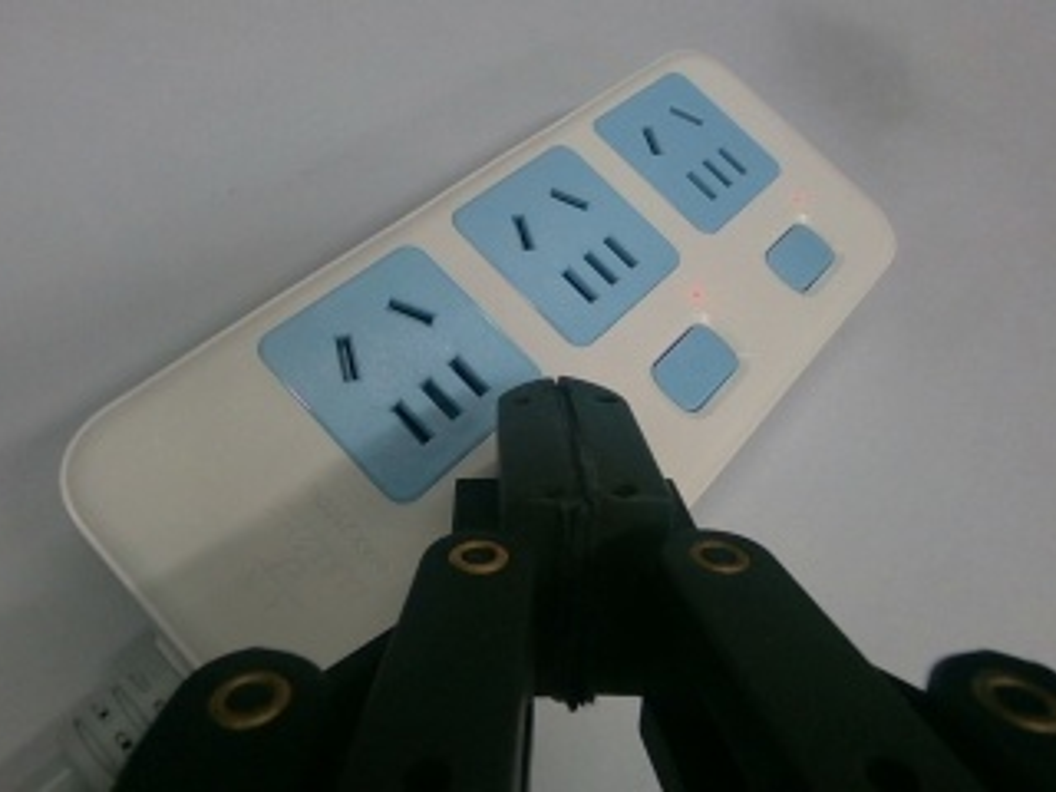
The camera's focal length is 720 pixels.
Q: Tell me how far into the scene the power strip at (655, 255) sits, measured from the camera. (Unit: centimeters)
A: 13.9 cm.
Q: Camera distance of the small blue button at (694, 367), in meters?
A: 0.131 m.
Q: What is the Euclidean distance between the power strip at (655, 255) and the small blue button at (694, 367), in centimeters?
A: 2.4 cm.
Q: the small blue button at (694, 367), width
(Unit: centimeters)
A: 1.1 cm.
